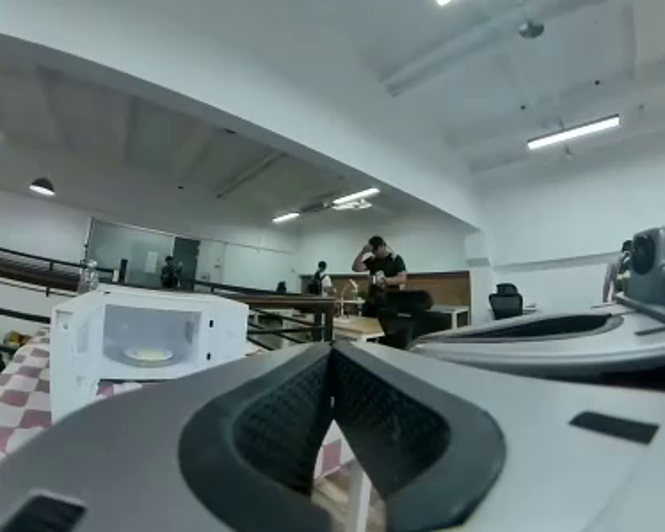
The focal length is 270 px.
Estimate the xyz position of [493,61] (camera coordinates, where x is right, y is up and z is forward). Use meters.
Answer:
(1.869, 2.197, 2.187)

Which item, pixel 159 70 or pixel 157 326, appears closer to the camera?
pixel 157 326

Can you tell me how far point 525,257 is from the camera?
390.7cm

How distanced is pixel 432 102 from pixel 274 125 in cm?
244.2

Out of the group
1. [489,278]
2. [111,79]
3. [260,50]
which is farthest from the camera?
[489,278]

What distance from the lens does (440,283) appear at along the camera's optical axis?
16.345 feet

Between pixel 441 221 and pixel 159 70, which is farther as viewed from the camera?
pixel 441 221

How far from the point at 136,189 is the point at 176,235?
49.25 inches

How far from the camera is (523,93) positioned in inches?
101.49

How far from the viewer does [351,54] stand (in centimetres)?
230.5

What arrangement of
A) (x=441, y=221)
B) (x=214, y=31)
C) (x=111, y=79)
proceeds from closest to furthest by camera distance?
(x=111, y=79) < (x=214, y=31) < (x=441, y=221)

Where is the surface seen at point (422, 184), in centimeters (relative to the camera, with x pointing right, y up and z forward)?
(112.2, 98.0, 310.8)

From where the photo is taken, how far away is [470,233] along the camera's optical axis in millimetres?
4508

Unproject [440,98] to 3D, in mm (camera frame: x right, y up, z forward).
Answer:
(1446, 2123, 2914)

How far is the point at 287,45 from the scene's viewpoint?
70.85 inches

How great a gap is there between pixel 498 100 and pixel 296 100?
2825mm

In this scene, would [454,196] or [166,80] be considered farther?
[454,196]

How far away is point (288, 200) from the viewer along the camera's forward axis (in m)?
5.568

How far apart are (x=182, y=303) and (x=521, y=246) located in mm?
4805

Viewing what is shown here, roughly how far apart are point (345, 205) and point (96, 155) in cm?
507.6

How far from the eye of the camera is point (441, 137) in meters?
3.581

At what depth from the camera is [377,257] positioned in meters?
3.131

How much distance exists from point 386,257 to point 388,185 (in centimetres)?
84.2
